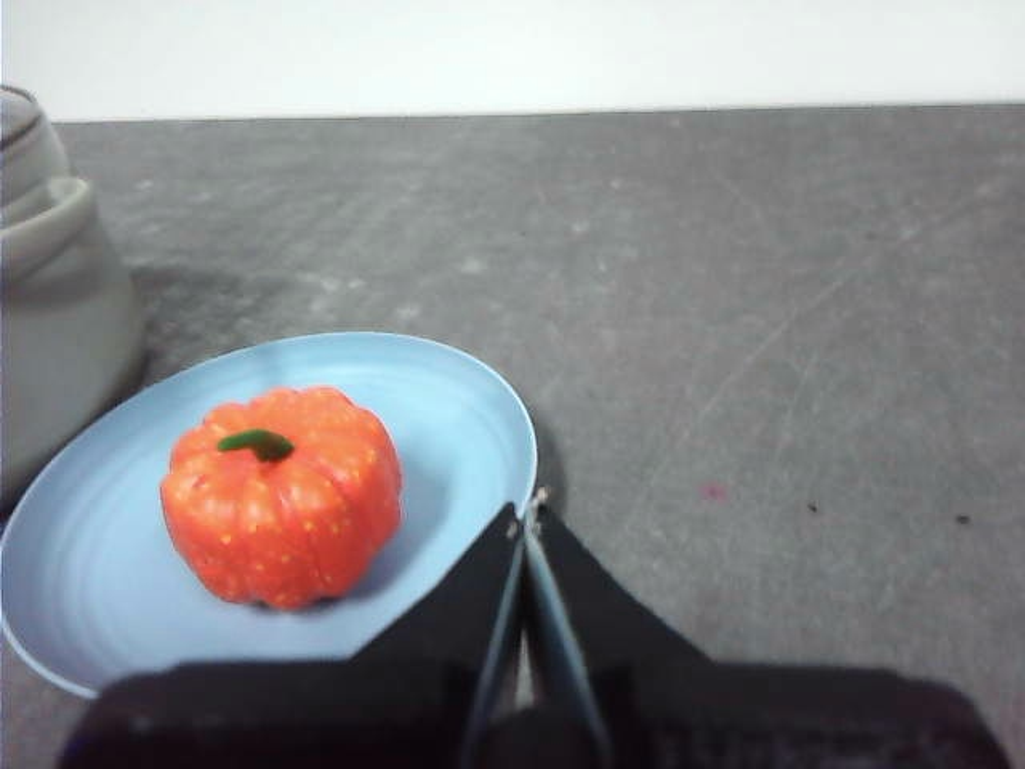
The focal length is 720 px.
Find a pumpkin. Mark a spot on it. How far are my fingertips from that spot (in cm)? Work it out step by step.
Where the fingertips would meet: pixel (524, 521), depth ≈ 13.4 cm
Pumpkin: pixel (279, 492), depth ≈ 23.1 cm
Ahead = object depth - fingertip depth = 23.1 - 13.4 = 9.7 cm
Right of the fingertips ≈ -7.9 cm
Down from the fingertips ≈ 0.9 cm
Total distance = sqrt(ahead^2 + right^2 + down^2) = sqrt(9.7^2 + (-7.9)^2 + 0.9^2) = 12.5 cm
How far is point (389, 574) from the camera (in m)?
0.27
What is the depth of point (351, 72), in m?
0.76
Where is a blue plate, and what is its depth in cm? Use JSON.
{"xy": [101, 599], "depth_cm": 26.2}
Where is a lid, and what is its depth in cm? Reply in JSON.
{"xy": [20, 111], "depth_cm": 32.3}
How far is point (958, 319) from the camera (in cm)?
37.0
